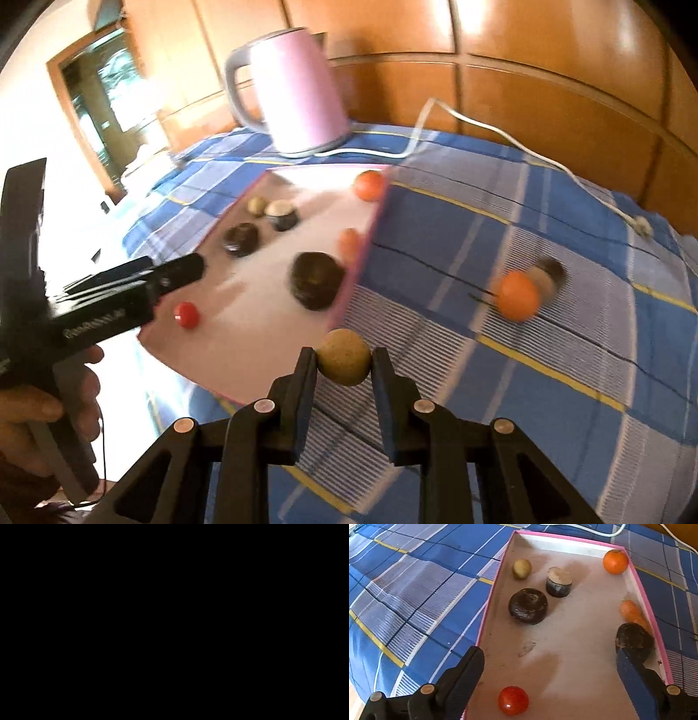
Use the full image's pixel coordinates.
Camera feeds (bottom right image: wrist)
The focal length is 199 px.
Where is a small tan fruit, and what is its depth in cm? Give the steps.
Position in the image: (522, 568)
Opposite edges: (522, 558), (522, 579)
Apparent size = 579 − 558 = 21 px
True size ≈ 2.7 cm
Depth = focal length × true size ÷ apparent size = 199 × 2.7 ÷ 21 = 25.6 cm
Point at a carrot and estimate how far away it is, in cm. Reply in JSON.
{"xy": [631, 611], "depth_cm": 22.7}
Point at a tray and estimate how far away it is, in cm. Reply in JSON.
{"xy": [644, 602], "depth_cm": 23.1}
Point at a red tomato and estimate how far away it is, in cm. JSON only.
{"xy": [512, 700], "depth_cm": 13.7}
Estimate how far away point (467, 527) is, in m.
0.360
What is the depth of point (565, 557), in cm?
31.2
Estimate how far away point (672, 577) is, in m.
0.340
